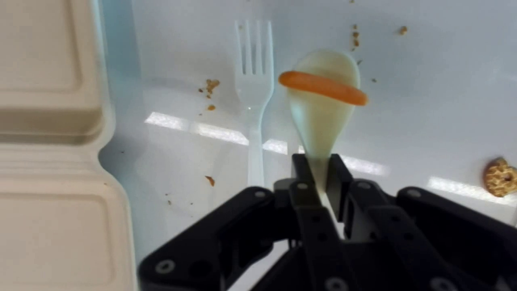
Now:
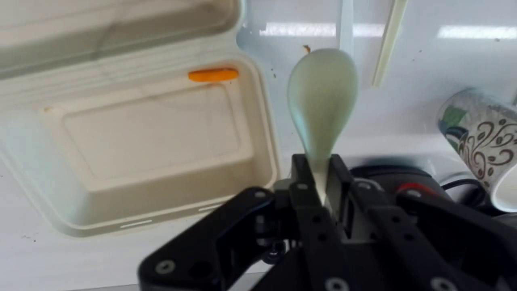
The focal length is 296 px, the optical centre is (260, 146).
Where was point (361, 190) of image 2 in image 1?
on the gripper
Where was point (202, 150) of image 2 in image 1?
[68, 271]
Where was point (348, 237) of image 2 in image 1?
on the gripper
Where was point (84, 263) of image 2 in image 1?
out of view
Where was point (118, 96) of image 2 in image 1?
out of view
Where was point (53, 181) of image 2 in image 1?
out of view
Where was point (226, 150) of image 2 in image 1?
[99, 279]
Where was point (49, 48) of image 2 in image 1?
out of view
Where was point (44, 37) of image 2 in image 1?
out of view
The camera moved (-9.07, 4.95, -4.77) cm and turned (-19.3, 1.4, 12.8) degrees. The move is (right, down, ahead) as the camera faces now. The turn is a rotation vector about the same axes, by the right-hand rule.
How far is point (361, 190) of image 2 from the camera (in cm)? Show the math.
In image 1: it moves with the camera, so can't triangulate
Estimated depth ≈ 12.5 cm
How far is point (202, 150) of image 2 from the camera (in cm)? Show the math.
In image 1: (68, 271)
Lens distortion: small
With the camera's turn undone = (68, 271) rotated by (19.3, -1.4, -12.8) degrees = (96, 202)
Parallax in x = 96 - 202 = -106 px
Pixels from centre = 96 - 260 = -164 px
Depth = (focal length × move right - pixels from centre × move ahead) / parallax = (296 × (-9.07) - (-164) × (-4.77)) / (-106) = (-2684.72 - 782.28) / (-106) = -3467 / (-106) = 32.7 cm
